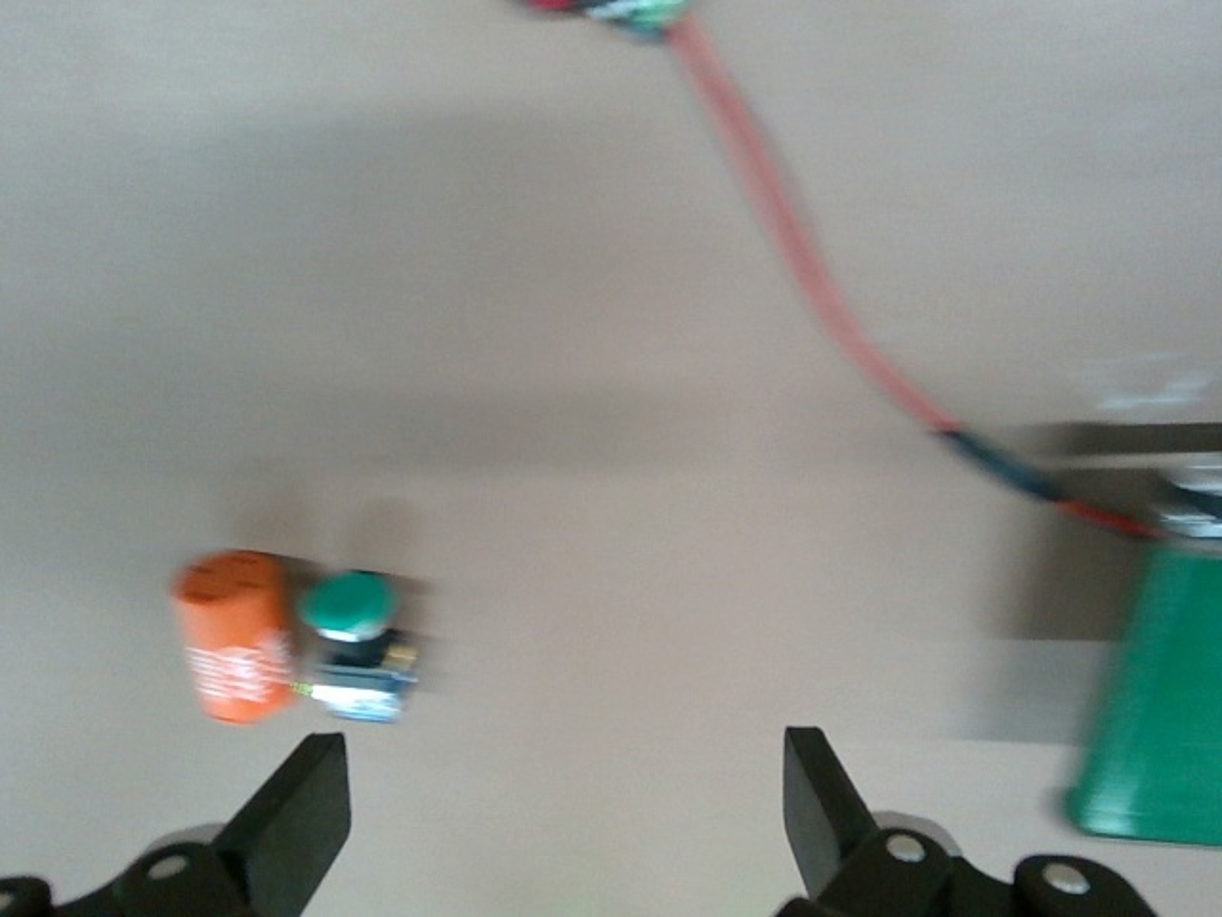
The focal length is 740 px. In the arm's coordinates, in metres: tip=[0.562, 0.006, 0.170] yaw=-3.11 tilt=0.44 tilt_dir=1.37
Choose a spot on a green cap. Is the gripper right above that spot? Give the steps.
Green cap: pixel (350, 606)
Where the gripper would land: (635, 406)
Error right in the picture ~ -0.138 m
Error up in the picture ~ -0.099 m
Picture right, in the arm's axes = (cos(yaw), sin(yaw)) = (cos(-3.11), sin(-3.11)) = (-1.000, -0.032)
Picture up, in the arm's axes = (-sin(yaw), cos(yaw)) = (0.032, -1.000)
Move = error right * picture right + error up * picture up = -0.138 * (-1.000, -0.032) + (-0.099) * (0.032, -1.000) = (0.135, 0.103) m
Goal = tip + move = (0.562, 0.006) + (0.135, 0.103) = (0.697, 0.109) m
Length of the move = sqrt(0.135**2 + 0.103**2) = 0.170 m
Lined up (within 0.02 m)? 0.170 >= 0.02, so no
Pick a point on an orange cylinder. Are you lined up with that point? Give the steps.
Orange cylinder: pixel (231, 600)
Where the gripper would land: (635, 406)
Error right in the picture ~ -0.190 m
Error up in the picture ~ -0.088 m
Picture right, in the arm's axes = (cos(yaw), sin(yaw)) = (cos(-3.11), sin(-3.11)) = (-1.000, -0.032)
Picture up, in the arm's axes = (-sin(yaw), cos(yaw)) = (0.032, -1.000)
Move = error right * picture right + error up * picture up = -0.190 * (-1.000, -0.032) + (-0.088) * (0.032, -1.000) = (0.187, 0.094) m
Goal = tip + move = (0.562, 0.006) + (0.187, 0.094) = (0.749, 0.100) m
Length of the move = sqrt(0.187**2 + 0.094**2) = 0.209 m
Lined up (within 0.02 m)? 0.209 >= 0.02, so no
